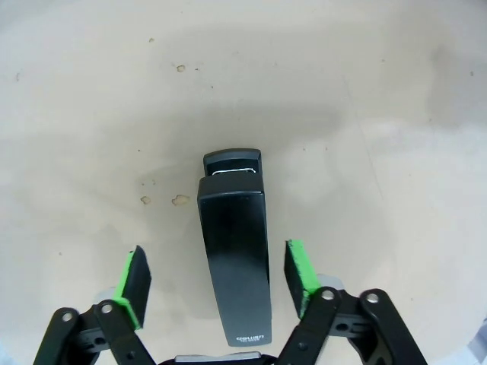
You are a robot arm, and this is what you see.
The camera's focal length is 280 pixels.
width of the small black desk stapler in scene (mm) = 26
the small black desk stapler observed depth (mm) = 117
